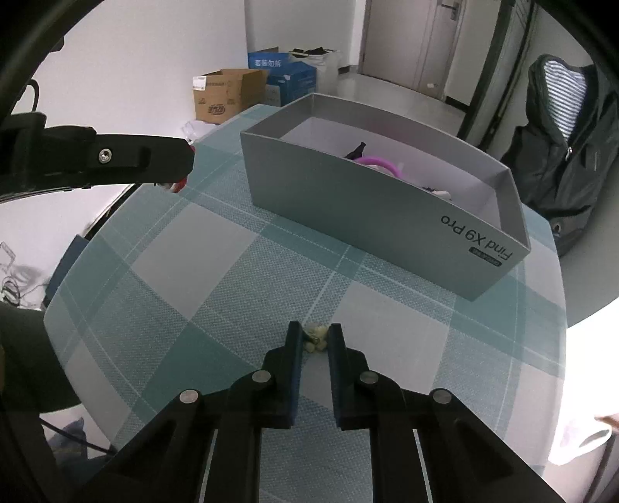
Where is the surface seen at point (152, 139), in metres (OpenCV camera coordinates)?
(-0.061, -0.048, 0.063)

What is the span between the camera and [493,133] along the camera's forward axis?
90.9 centimetres

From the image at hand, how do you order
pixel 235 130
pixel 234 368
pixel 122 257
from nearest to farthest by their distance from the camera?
pixel 234 368, pixel 122 257, pixel 235 130

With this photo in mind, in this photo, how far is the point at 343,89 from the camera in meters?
1.418

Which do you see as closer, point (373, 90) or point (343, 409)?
point (343, 409)

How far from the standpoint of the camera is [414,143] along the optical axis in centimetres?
16.8

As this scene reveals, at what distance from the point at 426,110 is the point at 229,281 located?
6.372 ft

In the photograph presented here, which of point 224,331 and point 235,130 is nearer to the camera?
point 224,331

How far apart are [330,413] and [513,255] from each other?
12.9 cm

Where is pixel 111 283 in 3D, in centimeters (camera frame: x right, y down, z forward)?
(-15.8, 1.1, 13.3)

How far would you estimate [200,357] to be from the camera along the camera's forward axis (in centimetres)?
11.6

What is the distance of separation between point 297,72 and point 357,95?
693mm

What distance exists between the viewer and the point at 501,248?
0.325 ft

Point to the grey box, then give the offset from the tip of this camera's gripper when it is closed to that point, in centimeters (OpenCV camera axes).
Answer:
(387,217), offset (3.8, -6.5, -0.4)

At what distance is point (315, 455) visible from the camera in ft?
0.306

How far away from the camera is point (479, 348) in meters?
0.124

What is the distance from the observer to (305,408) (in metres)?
0.107

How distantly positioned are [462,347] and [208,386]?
153 millimetres
